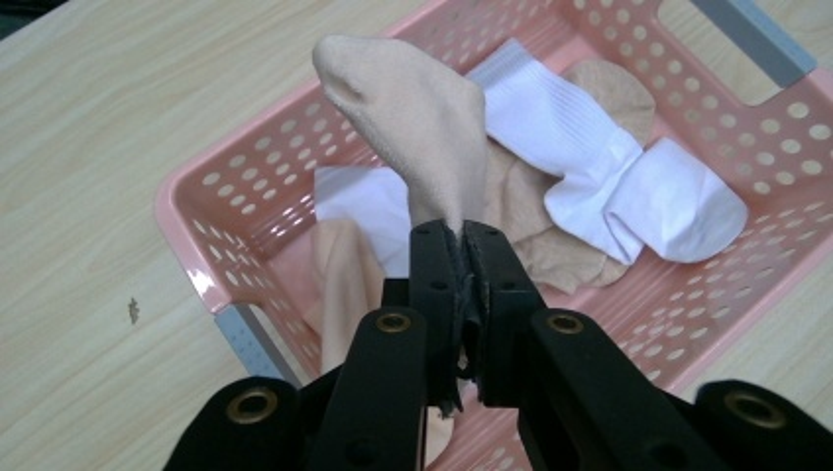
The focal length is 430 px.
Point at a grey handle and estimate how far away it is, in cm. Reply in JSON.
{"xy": [258, 340], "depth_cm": 17.7}
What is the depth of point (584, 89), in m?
0.28
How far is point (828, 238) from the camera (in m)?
0.19
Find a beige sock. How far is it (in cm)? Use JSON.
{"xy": [417, 126], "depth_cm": 12.3}
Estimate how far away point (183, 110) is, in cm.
28.9
